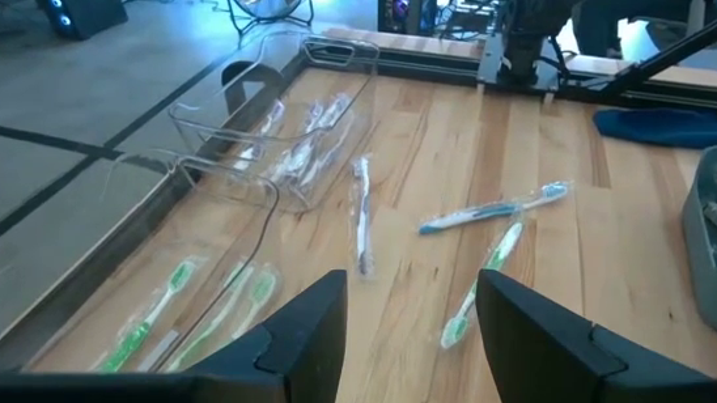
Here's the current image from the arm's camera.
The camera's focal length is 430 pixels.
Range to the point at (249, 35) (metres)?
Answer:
approximately 3.447 metres
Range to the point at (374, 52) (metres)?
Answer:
approximately 0.783 metres
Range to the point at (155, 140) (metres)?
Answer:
approximately 2.344 metres
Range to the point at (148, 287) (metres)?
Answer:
approximately 0.419 metres
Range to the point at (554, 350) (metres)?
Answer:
approximately 0.067 metres
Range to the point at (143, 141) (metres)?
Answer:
approximately 2.335 metres
